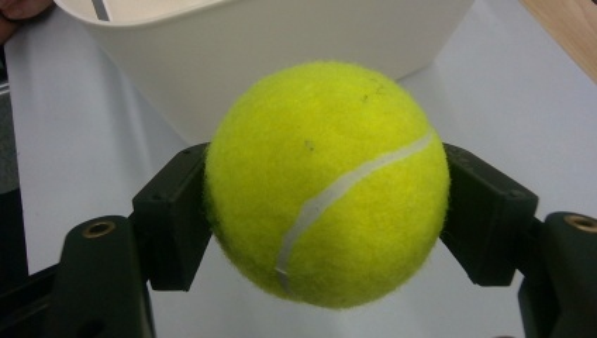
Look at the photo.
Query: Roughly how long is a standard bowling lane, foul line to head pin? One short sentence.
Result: It is about 18 metres (60 feet) long.
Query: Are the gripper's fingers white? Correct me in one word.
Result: Black
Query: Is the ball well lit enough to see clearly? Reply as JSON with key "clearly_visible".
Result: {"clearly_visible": true}
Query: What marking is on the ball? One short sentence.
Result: It has a curved whitish seam line.
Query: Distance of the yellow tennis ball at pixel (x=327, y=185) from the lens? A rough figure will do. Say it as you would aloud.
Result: six centimetres
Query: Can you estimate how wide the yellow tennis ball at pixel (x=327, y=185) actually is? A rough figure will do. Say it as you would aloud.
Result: six centimetres
